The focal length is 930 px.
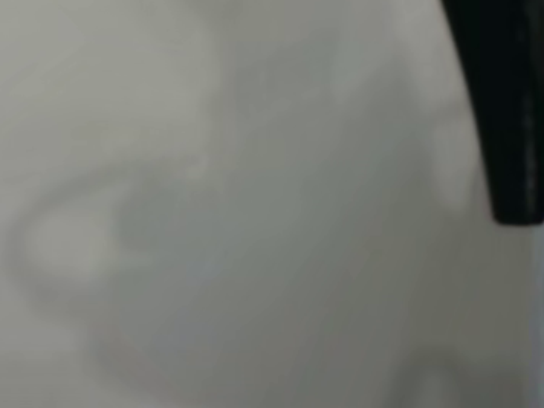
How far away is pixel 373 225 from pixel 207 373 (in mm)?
67

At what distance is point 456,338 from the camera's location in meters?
0.26

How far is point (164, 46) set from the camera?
12.44 inches

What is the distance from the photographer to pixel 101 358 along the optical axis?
10.43 inches

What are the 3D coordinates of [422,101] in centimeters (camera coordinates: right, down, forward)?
(4.9, -3.3, 30.2)

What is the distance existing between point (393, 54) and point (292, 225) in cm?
7.2

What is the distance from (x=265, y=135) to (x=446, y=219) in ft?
0.21

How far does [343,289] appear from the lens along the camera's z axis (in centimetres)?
27.2

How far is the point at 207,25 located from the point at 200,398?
5.11 inches

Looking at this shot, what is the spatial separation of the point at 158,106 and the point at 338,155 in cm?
6.1

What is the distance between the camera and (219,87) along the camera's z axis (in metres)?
0.31

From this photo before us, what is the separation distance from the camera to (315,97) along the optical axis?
0.998ft

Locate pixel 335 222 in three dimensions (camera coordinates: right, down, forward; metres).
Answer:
(0.019, 0.006, 0.282)

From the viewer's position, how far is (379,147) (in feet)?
0.97

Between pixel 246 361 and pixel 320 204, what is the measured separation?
0.180 feet

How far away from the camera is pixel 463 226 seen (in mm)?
282

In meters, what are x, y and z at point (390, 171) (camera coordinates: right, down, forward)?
(0.037, -0.010, 0.290)

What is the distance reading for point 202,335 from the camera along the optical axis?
267mm
